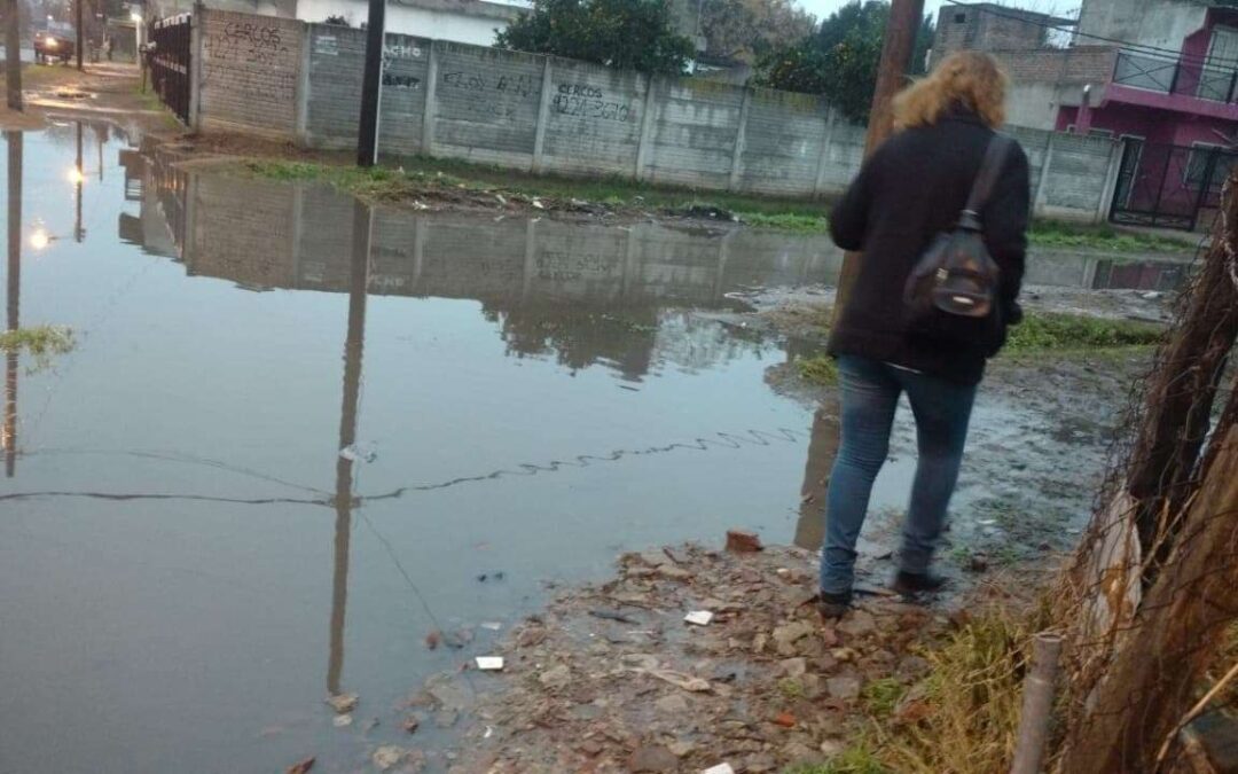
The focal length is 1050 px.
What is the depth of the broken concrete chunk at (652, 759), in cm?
294.3
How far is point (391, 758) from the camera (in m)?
2.979
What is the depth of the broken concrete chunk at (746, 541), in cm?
452.0
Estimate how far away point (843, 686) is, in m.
3.287
